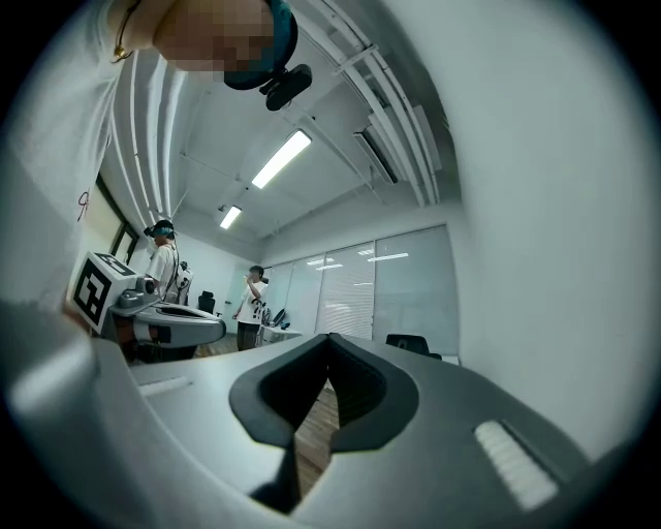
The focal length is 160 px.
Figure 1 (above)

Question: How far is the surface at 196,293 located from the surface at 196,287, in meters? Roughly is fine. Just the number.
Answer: 0.2

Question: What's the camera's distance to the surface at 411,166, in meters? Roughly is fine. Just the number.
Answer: 1.8

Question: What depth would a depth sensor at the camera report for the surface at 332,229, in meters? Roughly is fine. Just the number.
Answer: 3.6

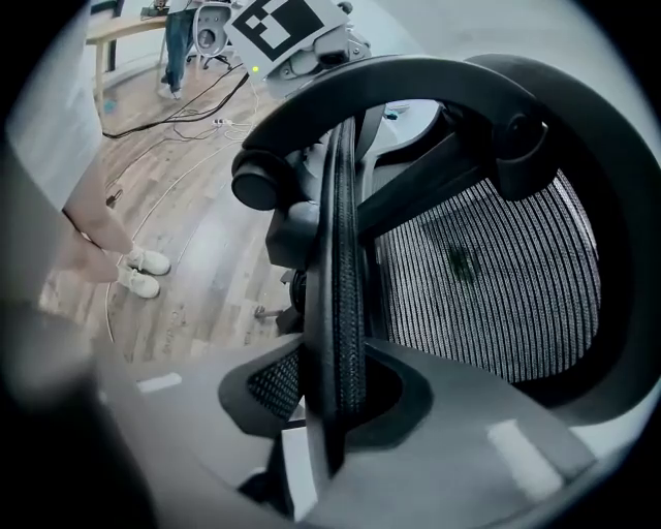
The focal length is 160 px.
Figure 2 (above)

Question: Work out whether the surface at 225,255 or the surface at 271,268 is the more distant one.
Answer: surface at 271,268

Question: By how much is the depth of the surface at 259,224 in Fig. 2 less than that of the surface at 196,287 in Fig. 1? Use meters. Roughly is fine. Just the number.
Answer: 2.6

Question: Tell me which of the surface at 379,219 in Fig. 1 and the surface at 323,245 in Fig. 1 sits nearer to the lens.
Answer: surface at 379,219 in Fig. 1

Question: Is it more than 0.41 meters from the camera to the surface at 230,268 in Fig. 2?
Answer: Yes

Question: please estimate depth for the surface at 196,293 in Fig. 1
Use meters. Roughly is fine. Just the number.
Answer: 3.7

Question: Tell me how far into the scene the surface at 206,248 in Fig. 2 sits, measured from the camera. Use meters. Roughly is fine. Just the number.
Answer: 0.8

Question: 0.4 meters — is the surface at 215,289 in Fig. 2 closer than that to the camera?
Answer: No

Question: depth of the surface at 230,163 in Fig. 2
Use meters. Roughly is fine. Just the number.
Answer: 1.0

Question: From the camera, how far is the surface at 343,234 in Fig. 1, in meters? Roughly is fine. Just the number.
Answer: 3.3

